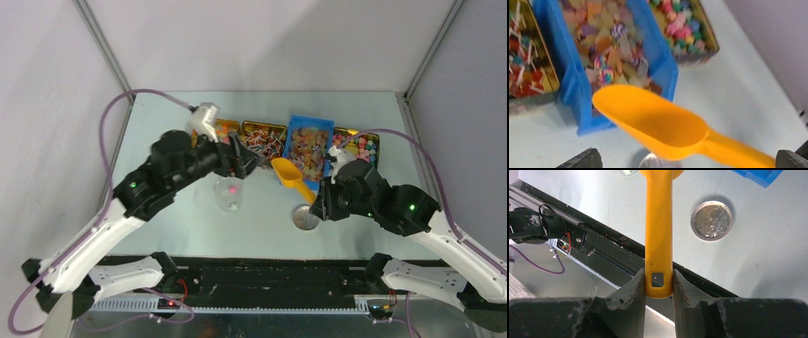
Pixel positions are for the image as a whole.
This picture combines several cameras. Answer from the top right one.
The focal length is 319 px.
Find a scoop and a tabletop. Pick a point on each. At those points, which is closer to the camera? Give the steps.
Scoop: at (656, 123), depth ≈ 32.6 cm
Tabletop: at (723, 89), depth ≈ 68.2 cm
Compare the depths: 32.6 < 68.2
Answer: scoop
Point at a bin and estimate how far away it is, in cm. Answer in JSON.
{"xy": [556, 52], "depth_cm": 47.6}
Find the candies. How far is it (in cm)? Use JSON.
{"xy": [604, 30], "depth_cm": 49.5}
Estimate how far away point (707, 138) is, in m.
0.314
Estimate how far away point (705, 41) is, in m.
0.676
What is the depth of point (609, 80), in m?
0.487
